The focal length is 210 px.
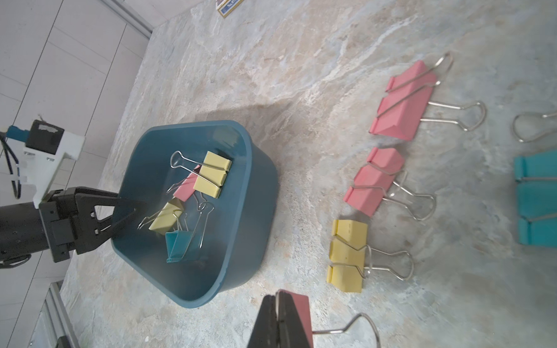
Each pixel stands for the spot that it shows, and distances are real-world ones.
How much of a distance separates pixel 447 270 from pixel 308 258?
103 millimetres

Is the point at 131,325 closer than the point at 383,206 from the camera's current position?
No

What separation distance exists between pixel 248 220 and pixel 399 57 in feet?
0.64

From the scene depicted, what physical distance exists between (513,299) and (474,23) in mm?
187

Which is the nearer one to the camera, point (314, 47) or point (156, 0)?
point (314, 47)

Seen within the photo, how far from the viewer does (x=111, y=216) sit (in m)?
0.30

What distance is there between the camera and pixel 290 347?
0.06 meters

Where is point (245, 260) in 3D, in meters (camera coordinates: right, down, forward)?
(-0.030, 0.072, 0.185)

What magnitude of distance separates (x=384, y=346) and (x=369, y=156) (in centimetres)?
13.4

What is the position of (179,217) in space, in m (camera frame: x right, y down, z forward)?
(-0.151, 0.061, 0.314)

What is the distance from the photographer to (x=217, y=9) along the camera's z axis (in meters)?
0.39

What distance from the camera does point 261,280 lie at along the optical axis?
21.5cm

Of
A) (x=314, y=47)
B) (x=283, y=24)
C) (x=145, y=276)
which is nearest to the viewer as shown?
(x=145, y=276)

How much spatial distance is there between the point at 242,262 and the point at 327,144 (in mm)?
133

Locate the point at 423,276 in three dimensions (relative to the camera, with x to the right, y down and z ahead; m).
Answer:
(0.102, 0.068, 0.147)

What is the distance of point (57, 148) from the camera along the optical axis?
9.76 inches

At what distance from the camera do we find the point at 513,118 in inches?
5.72

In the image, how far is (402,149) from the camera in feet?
0.58

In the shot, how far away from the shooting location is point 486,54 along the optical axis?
6.43 inches

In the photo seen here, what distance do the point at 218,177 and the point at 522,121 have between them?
27.7cm

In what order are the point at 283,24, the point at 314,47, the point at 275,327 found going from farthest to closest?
the point at 283,24
the point at 314,47
the point at 275,327

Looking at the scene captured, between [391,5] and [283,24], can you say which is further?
[283,24]

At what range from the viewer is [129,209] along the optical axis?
30.8cm
